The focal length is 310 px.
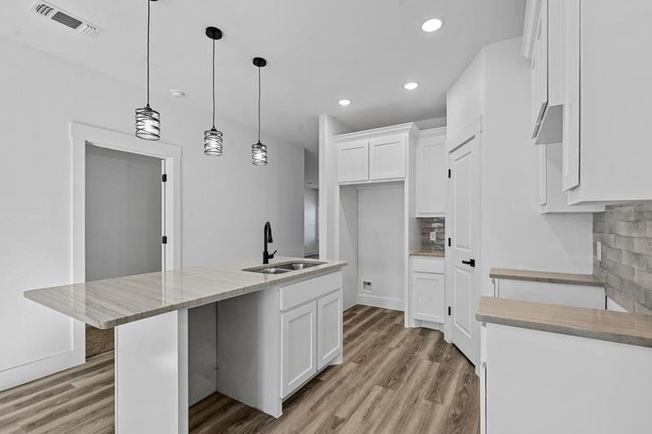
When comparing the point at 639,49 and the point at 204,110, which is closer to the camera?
the point at 639,49

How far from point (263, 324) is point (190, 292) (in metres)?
0.59

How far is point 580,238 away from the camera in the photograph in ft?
7.12

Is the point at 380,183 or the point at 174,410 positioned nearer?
the point at 174,410

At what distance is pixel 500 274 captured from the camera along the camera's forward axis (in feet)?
6.94

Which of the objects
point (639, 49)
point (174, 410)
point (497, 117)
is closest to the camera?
point (639, 49)

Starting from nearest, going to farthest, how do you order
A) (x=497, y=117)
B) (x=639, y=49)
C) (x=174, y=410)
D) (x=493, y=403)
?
(x=639, y=49)
(x=493, y=403)
(x=174, y=410)
(x=497, y=117)

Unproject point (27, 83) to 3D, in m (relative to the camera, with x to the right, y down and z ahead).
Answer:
(-2.43, -1.09, 2.63)

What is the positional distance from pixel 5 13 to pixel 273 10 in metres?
1.85

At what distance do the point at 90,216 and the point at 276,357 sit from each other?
408 centimetres

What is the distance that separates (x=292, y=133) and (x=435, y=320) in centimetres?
351

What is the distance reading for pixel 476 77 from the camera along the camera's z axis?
105 inches

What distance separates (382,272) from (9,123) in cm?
421

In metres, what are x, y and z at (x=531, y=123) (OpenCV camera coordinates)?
(1.56, -0.71, 2.30)

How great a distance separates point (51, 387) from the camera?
2.44 m

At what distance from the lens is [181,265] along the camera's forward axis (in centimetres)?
375

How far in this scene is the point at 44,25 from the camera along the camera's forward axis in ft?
7.71

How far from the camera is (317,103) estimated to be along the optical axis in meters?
3.81

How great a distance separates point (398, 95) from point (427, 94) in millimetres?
327

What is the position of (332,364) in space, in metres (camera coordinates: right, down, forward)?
(0.06, 1.32, 2.73)

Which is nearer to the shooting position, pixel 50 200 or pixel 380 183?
pixel 50 200

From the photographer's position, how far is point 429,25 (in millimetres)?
2266

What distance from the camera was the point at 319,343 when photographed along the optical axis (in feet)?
7.83
